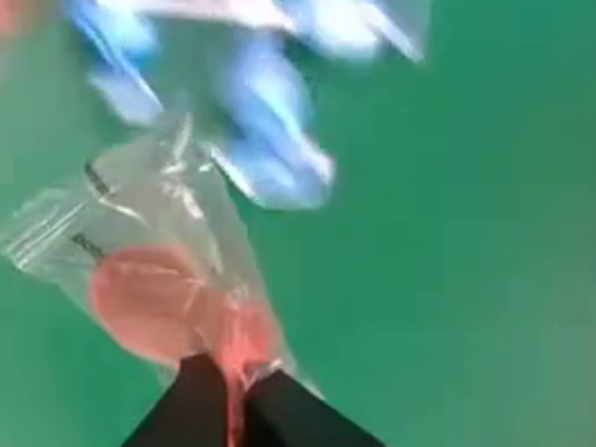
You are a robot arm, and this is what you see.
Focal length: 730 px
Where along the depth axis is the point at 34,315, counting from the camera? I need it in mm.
The depth is 179 millimeters.

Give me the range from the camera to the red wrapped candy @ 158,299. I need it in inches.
Around 4.2 inches.

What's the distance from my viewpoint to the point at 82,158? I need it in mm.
Approximately 186 millimeters.

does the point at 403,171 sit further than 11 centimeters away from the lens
yes

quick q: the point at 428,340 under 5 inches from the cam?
no

